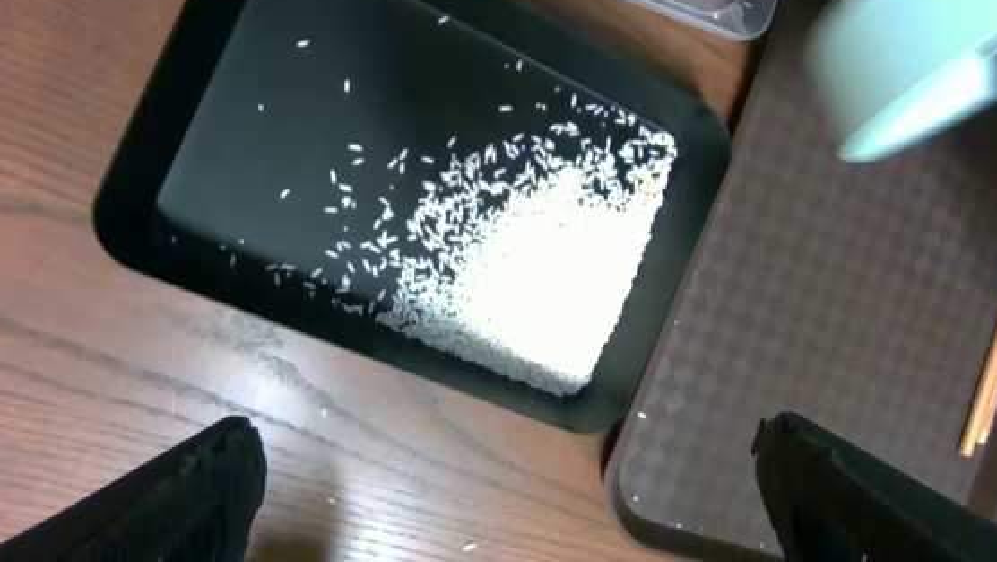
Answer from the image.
**Question:** Depth estimate for the black tray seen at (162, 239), please.
[1] 46.3cm
[2] 116.8cm
[3] 29.2cm
[4] 73.6cm
**Answer:** 3

**Question:** quick check: the black tray left or right of the tool tip
[1] left
[2] right
**Answer:** 1

